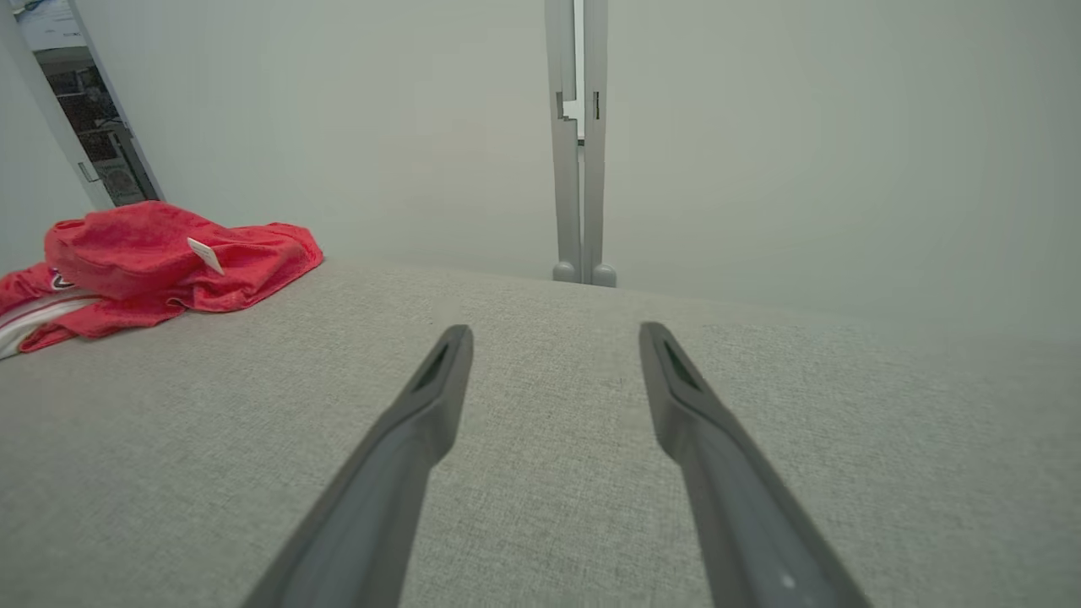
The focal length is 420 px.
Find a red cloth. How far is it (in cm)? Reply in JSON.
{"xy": [118, 252], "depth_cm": 33.3}
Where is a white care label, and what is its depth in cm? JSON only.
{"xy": [204, 252], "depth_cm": 34.7}
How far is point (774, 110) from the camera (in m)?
0.501
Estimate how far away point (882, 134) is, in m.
0.476
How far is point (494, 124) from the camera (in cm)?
62.6
